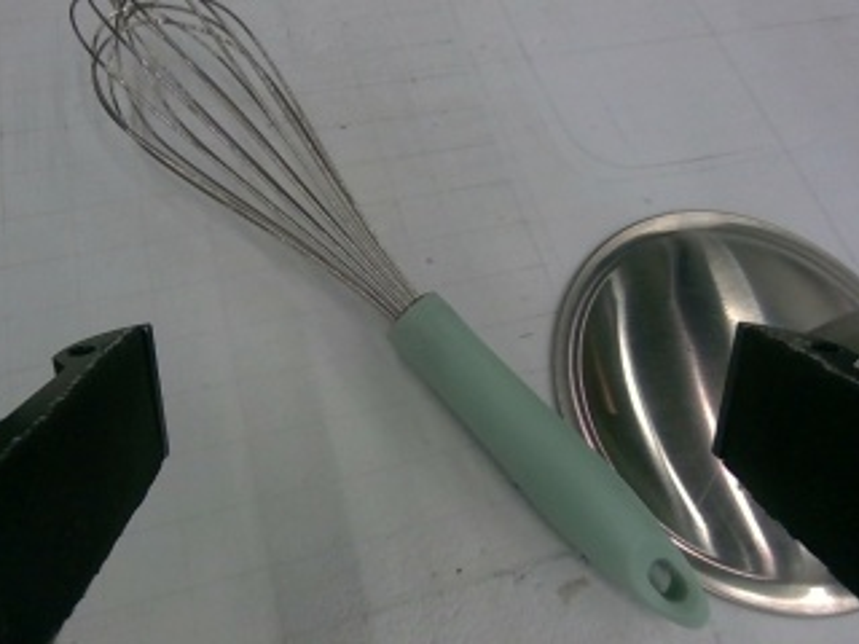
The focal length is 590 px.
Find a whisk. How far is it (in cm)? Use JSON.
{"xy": [191, 89], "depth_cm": 23.7}
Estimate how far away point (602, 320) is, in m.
0.210
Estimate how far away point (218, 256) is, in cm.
21.0
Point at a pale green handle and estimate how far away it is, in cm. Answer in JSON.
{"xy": [578, 495], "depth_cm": 16.9}
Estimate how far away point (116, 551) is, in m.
0.171
